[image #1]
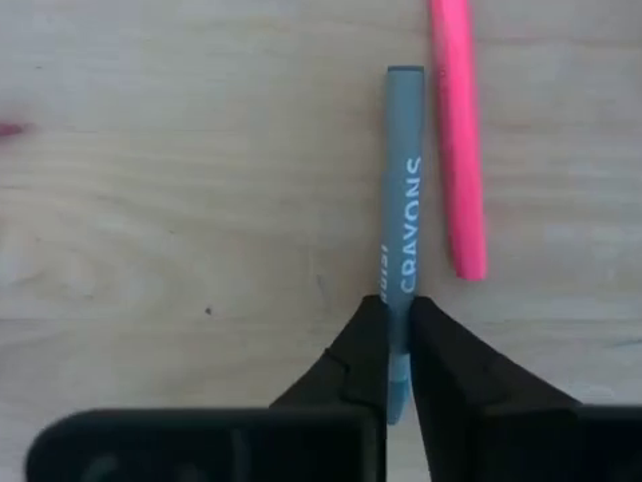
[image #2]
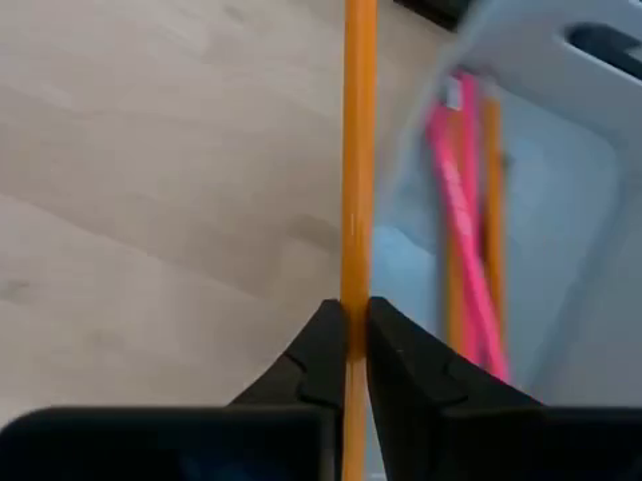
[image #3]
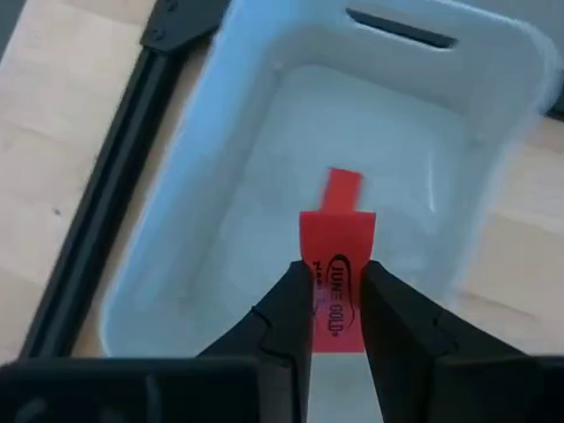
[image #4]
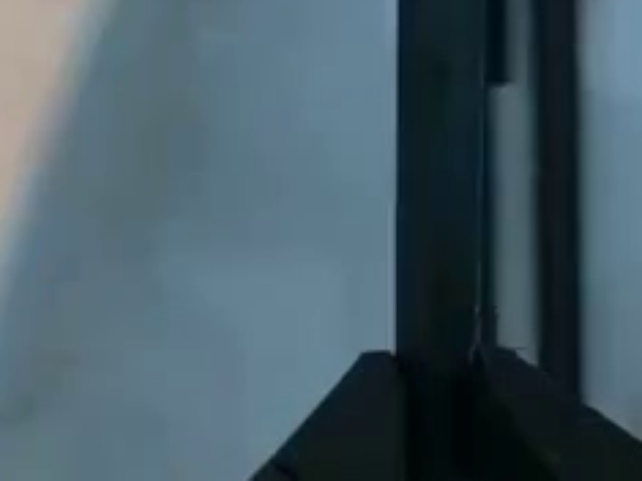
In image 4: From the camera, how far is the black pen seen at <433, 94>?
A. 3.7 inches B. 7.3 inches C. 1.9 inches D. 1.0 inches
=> A.
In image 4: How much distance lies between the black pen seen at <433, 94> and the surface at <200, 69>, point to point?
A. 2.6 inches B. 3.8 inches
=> B.
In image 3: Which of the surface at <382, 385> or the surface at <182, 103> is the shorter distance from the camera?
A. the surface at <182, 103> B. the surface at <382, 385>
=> B.
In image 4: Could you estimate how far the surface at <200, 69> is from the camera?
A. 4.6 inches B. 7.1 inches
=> B.
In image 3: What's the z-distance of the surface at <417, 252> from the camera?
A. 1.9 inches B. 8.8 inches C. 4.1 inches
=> B.
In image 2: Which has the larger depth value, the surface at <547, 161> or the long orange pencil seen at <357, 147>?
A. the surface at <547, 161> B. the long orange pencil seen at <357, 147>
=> A.
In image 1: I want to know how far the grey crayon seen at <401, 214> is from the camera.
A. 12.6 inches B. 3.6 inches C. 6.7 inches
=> B.
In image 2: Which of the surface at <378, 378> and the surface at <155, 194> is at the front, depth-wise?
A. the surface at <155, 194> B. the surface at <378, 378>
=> B.
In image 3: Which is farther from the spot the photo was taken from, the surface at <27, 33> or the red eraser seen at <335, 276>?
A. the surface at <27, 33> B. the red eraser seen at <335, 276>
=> A.
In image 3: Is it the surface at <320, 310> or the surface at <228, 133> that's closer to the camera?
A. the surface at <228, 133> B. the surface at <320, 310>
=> B.
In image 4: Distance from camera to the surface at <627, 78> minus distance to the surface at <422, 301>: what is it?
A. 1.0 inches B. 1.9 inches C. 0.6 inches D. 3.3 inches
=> D.
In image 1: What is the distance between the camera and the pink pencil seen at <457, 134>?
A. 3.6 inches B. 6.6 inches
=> A.
